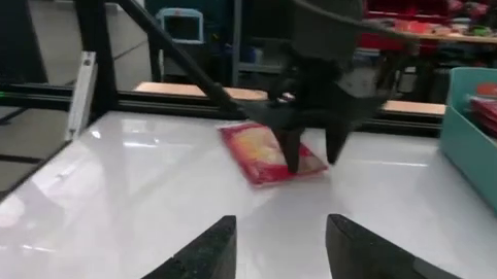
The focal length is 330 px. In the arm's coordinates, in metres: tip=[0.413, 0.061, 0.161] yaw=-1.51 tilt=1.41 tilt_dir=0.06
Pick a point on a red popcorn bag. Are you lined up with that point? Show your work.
Red popcorn bag: at (250, 139)
Going straight down, the gripper lands: below the picture
Offset right in the picture ≈ -0.008 m
Offset up in the picture ≈ 0.367 m
Picture right, in the arm's axes = (cos(yaw), sin(yaw)) = (cos(-1.51), sin(-1.51)) = (0.061, -0.998)
Picture up, in the arm's axes = (-sin(yaw), cos(yaw)) = (0.998, 0.061)
Move = offset right × picture right + offset up × picture up = -0.008 × (0.061, -0.998) + 0.367 × (0.998, 0.061) = (0.366, 0.030) m
Goal = tip + move = (0.413, 0.061) + (0.366, 0.030) = (0.779, 0.091) m
Distance to move = √(0.366² + 0.030²) = 0.367 m
Lined up (within 0.02 m)? 0.367 ≥ 0.02, so no
